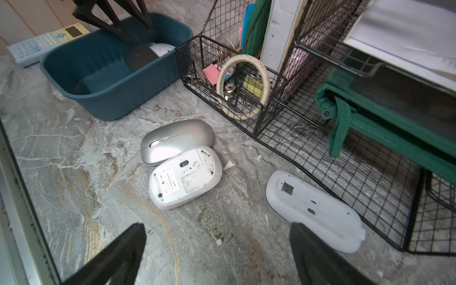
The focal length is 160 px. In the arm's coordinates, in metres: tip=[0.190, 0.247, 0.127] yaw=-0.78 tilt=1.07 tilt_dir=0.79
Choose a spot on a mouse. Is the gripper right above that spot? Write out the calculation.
Mouse: pixel (179, 135)
Where the gripper would land: (220, 245)
Offset right in the picture: about -0.063 m
Offset up in the picture: about 0.130 m
Picture right, in the arm's axes = (cos(yaw), sin(yaw)) = (cos(-0.78), sin(-0.78)) = (0.711, -0.703)
Picture up, in the arm's axes = (-sin(yaw), cos(yaw)) = (0.703, 0.711)
Move = offset right * picture right + offset up * picture up = -0.063 * (0.711, -0.703) + 0.130 * (0.703, 0.711) = (0.047, 0.137) m
Goal = tip + move = (0.190, 0.247) + (0.047, 0.137) = (0.237, 0.384) m
Length of the move = sqrt(0.047^2 + 0.137^2) = 0.145 m
Lined up (within 0.02 m)? 0.145 >= 0.02, so no
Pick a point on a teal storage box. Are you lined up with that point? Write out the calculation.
Teal storage box: pixel (84, 67)
Where the gripper would land: (220, 245)
Offset right in the picture: about -0.269 m
Offset up in the picture: about 0.274 m
Picture right, in the arm's axes = (cos(yaw), sin(yaw)) = (cos(-0.78), sin(-0.78)) = (0.711, -0.703)
Picture up, in the arm's axes = (-sin(yaw), cos(yaw)) = (0.703, 0.711)
Move = offset right * picture right + offset up * picture up = -0.269 * (0.711, -0.703) + 0.274 * (0.703, 0.711) = (0.001, 0.384) m
Goal = tip + move = (0.190, 0.247) + (0.001, 0.384) = (0.191, 0.631) m
Length of the move = sqrt(0.001^2 + 0.384^2) = 0.384 m
Lined up (within 0.02 m)? 0.384 >= 0.02, so no
